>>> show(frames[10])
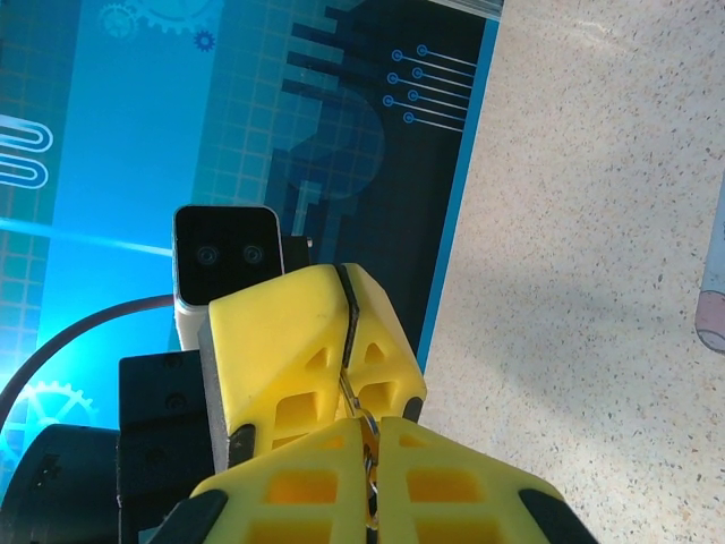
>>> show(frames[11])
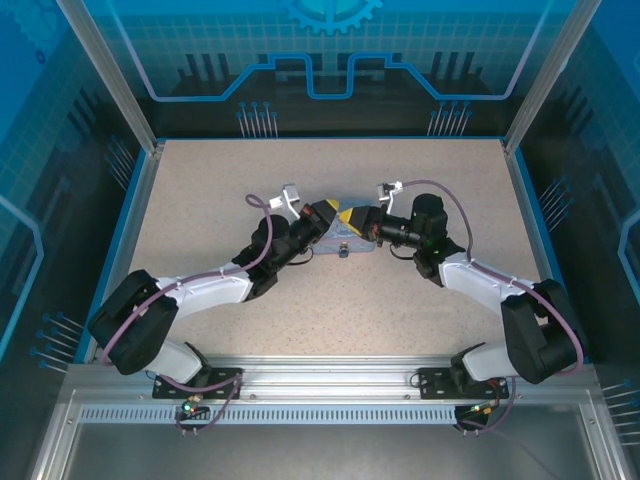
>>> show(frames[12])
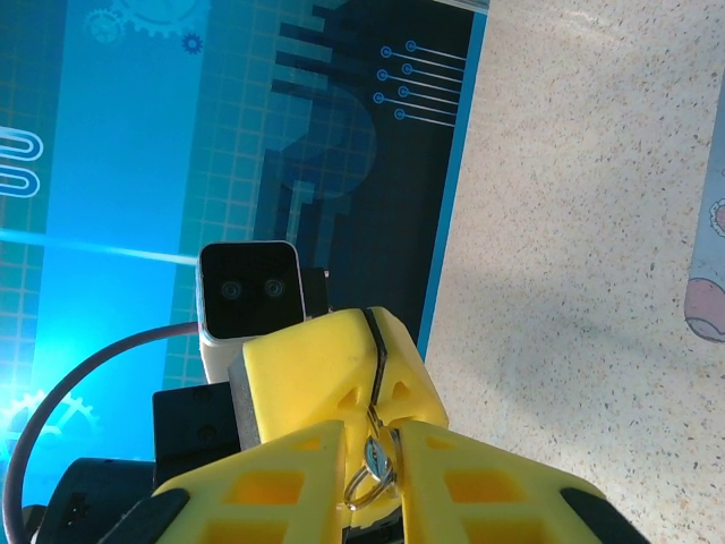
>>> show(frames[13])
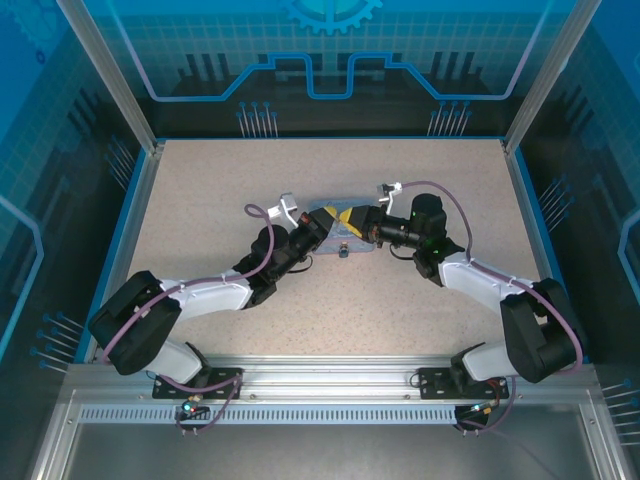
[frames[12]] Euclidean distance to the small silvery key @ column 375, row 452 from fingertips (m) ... 0.015
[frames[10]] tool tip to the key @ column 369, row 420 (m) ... 0.009
